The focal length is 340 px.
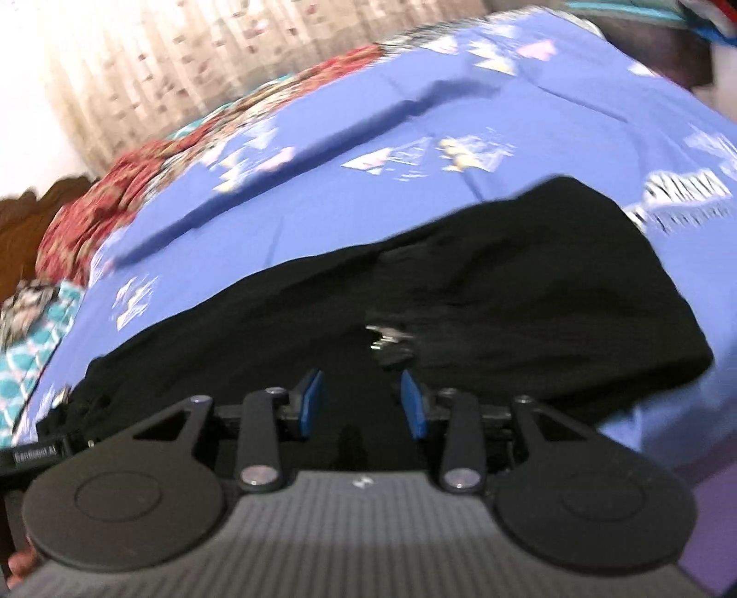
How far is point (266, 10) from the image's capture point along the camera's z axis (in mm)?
972

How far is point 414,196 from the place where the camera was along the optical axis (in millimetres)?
370

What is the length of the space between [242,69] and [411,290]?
55.72 inches

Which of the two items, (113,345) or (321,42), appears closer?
(113,345)

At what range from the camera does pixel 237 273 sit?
42.9 centimetres

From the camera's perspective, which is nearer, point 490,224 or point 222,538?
point 222,538

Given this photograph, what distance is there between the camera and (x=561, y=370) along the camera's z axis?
5.90 inches

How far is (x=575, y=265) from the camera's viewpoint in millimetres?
175

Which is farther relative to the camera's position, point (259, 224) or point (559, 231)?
point (259, 224)

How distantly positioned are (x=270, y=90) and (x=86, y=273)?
0.83 meters

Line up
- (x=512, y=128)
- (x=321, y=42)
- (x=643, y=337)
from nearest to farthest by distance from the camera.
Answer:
1. (x=643, y=337)
2. (x=512, y=128)
3. (x=321, y=42)

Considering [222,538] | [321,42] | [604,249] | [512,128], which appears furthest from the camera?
[321,42]

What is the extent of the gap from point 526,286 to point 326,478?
0.17 meters

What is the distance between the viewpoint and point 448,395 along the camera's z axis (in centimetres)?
9.7

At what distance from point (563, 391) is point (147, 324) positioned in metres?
0.51

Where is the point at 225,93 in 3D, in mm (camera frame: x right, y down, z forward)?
(-565, -870, 1201)

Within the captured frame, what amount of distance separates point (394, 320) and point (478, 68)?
606mm

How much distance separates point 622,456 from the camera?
0.05 meters

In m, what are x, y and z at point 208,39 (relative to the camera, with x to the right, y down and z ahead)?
(-0.614, -1.058, 1.013)

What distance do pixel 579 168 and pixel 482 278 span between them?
0.20 m

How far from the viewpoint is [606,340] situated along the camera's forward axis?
0.14m

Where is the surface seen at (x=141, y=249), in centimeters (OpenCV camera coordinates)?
(-53.9, -12.7, 73.3)

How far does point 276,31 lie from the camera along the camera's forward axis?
41.27 inches
